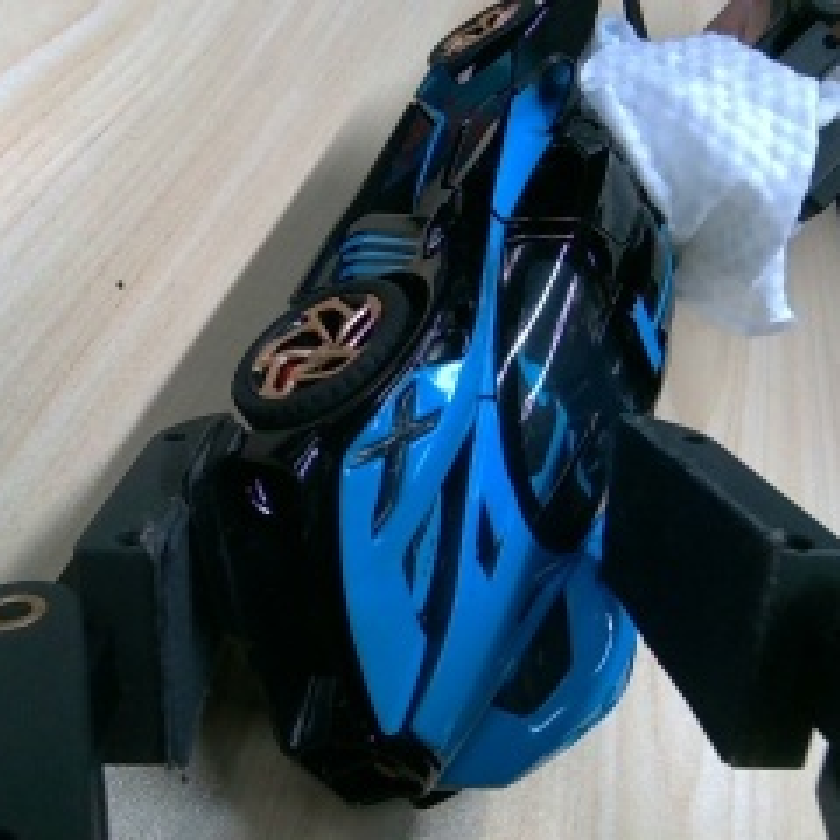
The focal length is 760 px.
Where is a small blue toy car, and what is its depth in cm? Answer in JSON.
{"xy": [456, 358], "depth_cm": 8.2}
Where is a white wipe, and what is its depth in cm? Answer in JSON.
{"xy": [715, 113], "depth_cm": 12.3}
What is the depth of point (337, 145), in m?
0.17
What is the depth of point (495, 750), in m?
0.08
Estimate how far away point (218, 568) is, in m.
0.08
